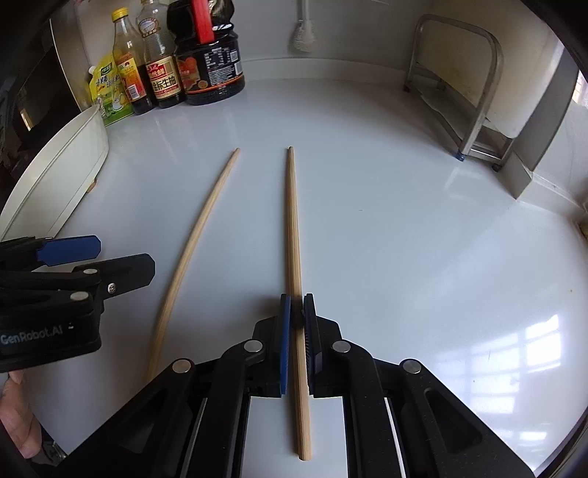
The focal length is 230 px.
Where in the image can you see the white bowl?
(55, 173)

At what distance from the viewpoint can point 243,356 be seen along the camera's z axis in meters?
0.070

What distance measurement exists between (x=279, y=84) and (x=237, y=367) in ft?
1.290

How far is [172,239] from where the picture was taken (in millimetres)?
154

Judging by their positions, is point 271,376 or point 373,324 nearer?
point 271,376

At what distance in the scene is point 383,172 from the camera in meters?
0.183

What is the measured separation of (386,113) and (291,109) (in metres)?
0.127

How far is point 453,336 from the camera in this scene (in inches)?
4.45

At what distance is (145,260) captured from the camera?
10.5cm

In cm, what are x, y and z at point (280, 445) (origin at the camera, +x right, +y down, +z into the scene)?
(-0.8, 10.5, 8.8)

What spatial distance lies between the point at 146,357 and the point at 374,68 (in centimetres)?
48.3

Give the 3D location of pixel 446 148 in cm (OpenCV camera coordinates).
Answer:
(18.4, -12.4, 20.9)

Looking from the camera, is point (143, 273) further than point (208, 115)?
No

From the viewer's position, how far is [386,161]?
19.1cm

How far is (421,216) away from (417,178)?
0.151 feet

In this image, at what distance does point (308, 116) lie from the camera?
0.234 metres

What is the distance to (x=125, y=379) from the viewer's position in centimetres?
10.1

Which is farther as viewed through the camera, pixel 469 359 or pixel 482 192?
pixel 482 192
